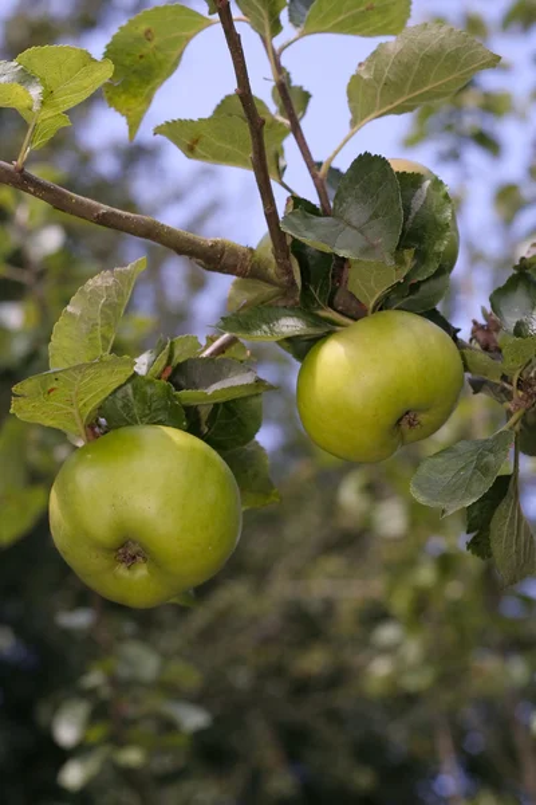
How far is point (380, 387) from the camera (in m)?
0.813
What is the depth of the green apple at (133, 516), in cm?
80.0
